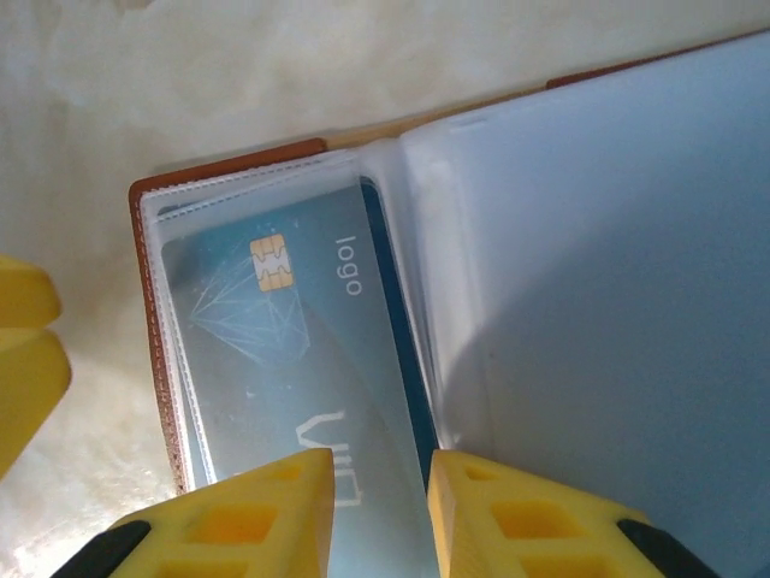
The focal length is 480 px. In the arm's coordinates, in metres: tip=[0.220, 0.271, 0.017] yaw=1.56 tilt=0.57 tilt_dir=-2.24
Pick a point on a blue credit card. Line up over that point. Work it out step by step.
Blue credit card: pixel (295, 336)
Going straight down, the gripper lands at: (396, 465)
Error right in the image ≈ -0.022 m
Error up in the image ≈ 0.025 m
Image right, in the arm's axes = (cos(yaw), sin(yaw)) = (cos(1.56), sin(1.56)) = (0.011, 1.000)
Image up, in the arm's axes = (-sin(yaw), cos(yaw)) = (-1.000, 0.011)
Move = error right × image right + error up × image up = -0.022 × (0.011, 1.000) + 0.025 × (-1.000, 0.011) = (-0.025, -0.022) m
Target = tip + move = (0.220, 0.271) + (-0.025, -0.022) = (0.195, 0.249) m
Length of the move = √((-0.025)² + (-0.022)²) = 0.033 m
Lined up already (within 0.02 m)? 0.033 ≥ 0.02, so no
